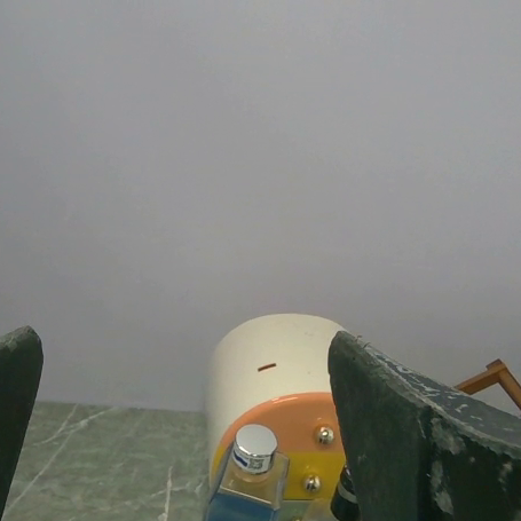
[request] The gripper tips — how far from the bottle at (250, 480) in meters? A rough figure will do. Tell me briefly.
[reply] I'd put it at 0.28 metres.
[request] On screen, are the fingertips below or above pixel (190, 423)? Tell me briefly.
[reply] In the picture, the fingertips are above pixel (190, 423).
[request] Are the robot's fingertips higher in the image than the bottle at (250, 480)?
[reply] Yes.
